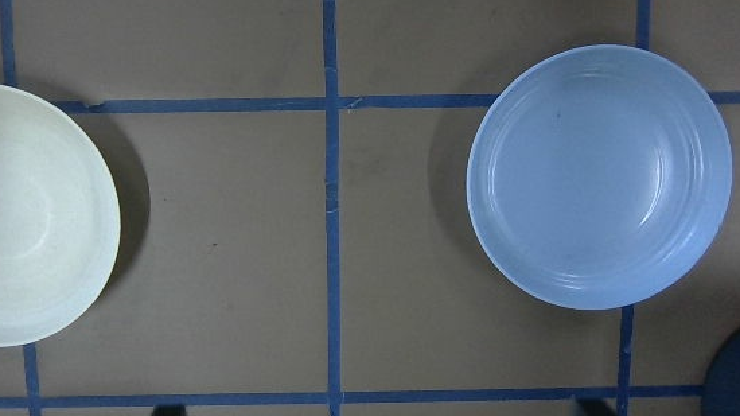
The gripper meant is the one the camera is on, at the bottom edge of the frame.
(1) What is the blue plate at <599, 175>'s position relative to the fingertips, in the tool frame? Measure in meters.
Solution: I'd say 0.20m to the right, 0.03m up and 0.34m forward.
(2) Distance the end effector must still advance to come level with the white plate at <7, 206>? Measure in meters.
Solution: Still 0.33m.
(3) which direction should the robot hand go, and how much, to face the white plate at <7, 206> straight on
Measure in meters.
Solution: Just 0.26m to the left and 0.01m up.
